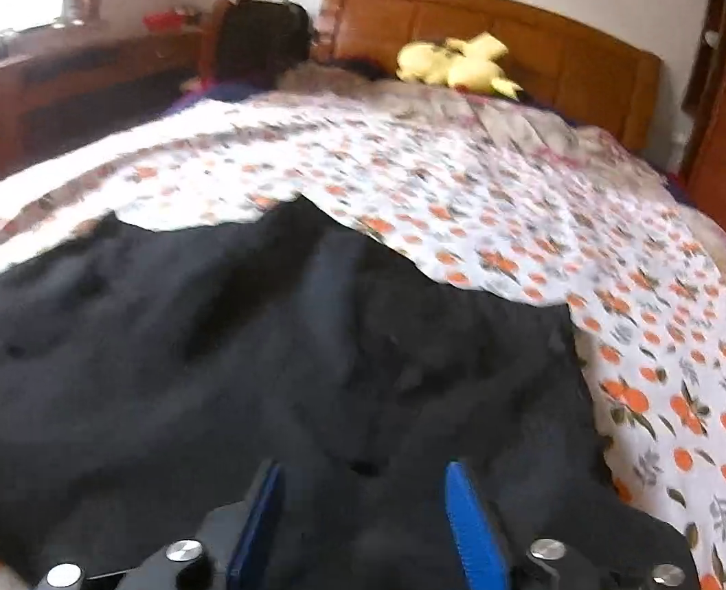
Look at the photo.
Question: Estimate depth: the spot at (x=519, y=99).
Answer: 134.1 centimetres

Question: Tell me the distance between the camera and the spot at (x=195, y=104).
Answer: 104.5 centimetres

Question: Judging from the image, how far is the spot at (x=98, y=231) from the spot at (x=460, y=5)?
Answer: 175.6 centimetres

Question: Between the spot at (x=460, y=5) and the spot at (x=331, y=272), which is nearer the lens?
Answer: the spot at (x=331, y=272)

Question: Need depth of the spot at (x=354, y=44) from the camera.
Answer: 162.9 centimetres

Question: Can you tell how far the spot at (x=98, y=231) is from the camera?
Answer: 34.6 centimetres

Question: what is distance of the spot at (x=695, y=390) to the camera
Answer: 29.8 centimetres

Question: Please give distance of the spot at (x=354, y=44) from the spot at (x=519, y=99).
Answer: 76.2 centimetres

